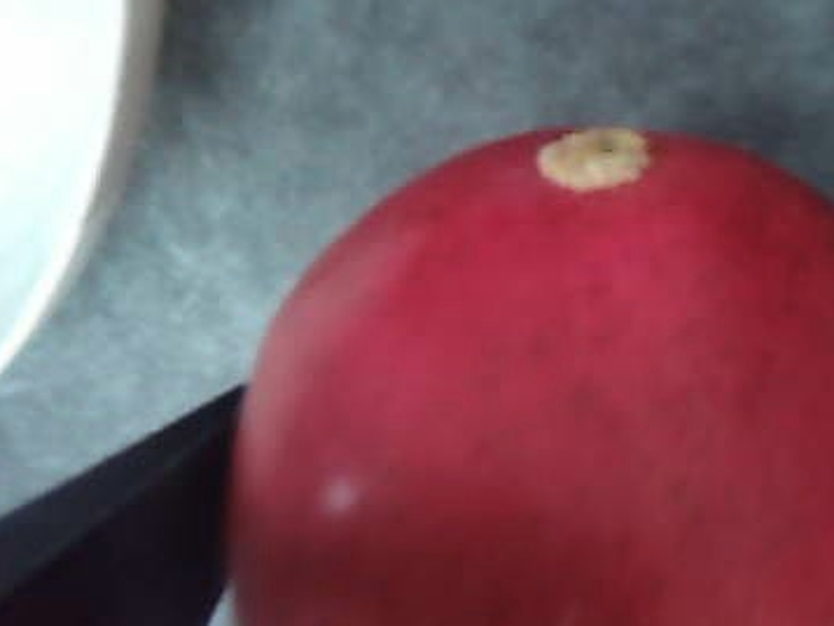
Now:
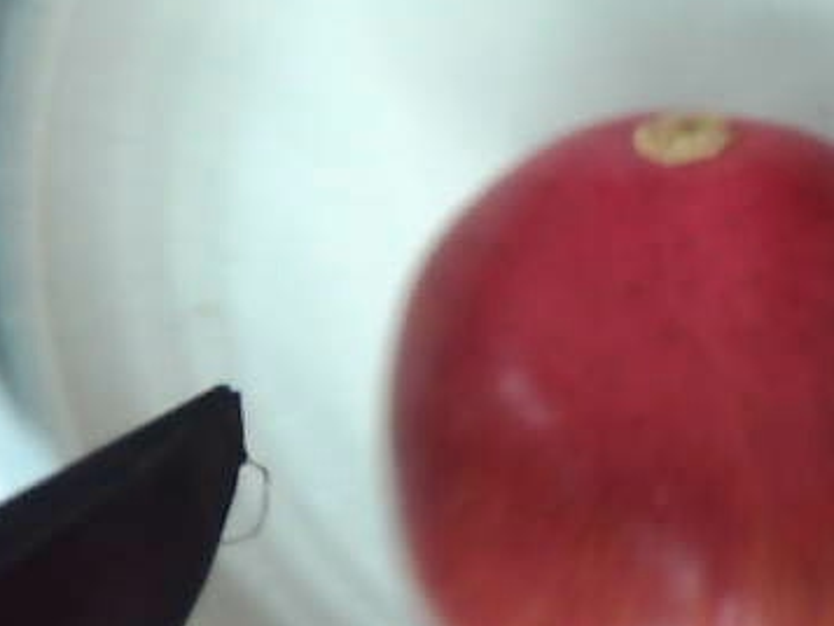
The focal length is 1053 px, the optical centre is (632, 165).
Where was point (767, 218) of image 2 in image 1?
moved
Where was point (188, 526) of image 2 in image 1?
on the gripper
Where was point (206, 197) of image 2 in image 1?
out of view
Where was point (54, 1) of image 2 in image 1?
out of view
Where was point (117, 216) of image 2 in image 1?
out of view
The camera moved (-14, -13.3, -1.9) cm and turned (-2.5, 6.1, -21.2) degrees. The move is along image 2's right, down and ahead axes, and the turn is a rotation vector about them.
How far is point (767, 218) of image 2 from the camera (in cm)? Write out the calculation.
Same point in image 1: it moved, so can't triangulate
Estimated depth ≈ 11.2 cm
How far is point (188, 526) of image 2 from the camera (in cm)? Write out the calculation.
Same point in image 1: it moves with the camera, so can't triangulate
Estimated depth ≈ 10.2 cm
